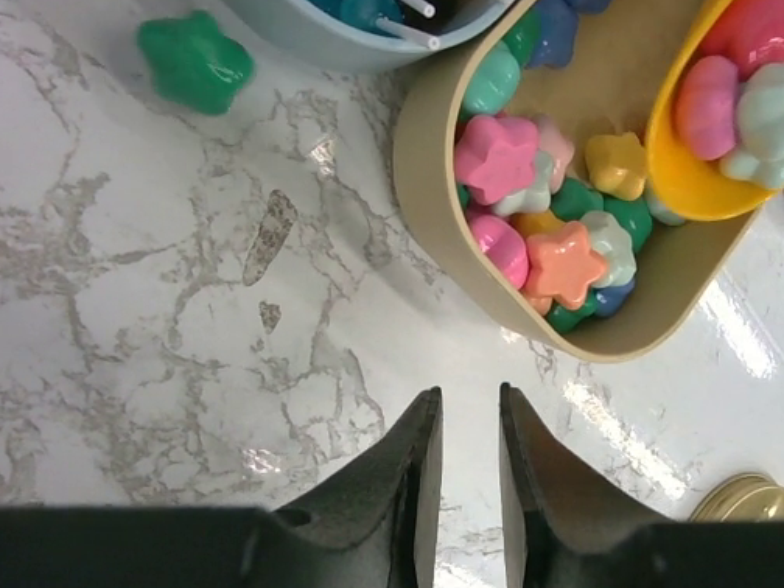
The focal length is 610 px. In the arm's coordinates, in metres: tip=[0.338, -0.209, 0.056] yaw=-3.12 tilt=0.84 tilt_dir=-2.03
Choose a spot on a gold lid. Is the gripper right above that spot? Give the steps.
Gold lid: at (749, 497)
Where the gripper would land: (400, 366)
Offset right in the image ≈ 0.166 m
Offset up in the image ≈ -0.080 m
Image right, in the arm's axes = (cos(yaw), sin(yaw)) = (cos(-3.12), sin(-3.12)) = (-1.000, -0.022)
Image up, in the arm's axes = (-sin(yaw), cos(yaw)) = (0.022, -1.000)
Move = offset right * image right + offset up * image up = 0.166 * (-1.000, -0.022) + (-0.080) * (0.022, -1.000) = (-0.168, 0.076) m
Target = tip + move = (0.338, -0.209) + (-0.168, 0.076) = (0.170, -0.133) m
Length of the move = sqrt((-0.168)^2 + 0.076^2) = 0.184 m
Lined up (within 0.02 m)? 0.184 >= 0.02, so no
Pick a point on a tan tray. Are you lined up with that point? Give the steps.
Tan tray: at (602, 92)
Where the gripper would land: (400, 366)
Offset right in the image ≈ 0.072 m
Offset up in the image ≈ 0.087 m
Image right, in the arm's axes = (cos(yaw), sin(yaw)) = (cos(-3.12), sin(-3.12)) = (-1.000, -0.022)
Image up, in the arm's axes = (-sin(yaw), cos(yaw)) = (0.022, -1.000)
Move = offset right * image right + offset up * image up = 0.072 * (-1.000, -0.022) + 0.087 * (0.022, -1.000) = (-0.070, -0.089) m
Target = tip + move = (0.338, -0.209) + (-0.070, -0.089) = (0.268, -0.298) m
Length of the move = sqrt((-0.070)^2 + (-0.089)^2) = 0.113 m
Lined up (within 0.02 m)? 0.113 >= 0.02, so no
